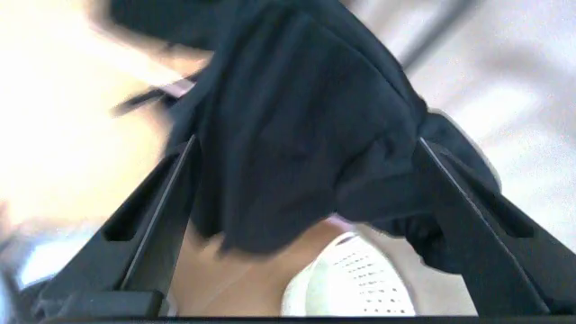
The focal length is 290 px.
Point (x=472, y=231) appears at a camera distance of 10.4 cm.
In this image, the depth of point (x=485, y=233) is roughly 10.2 cm.
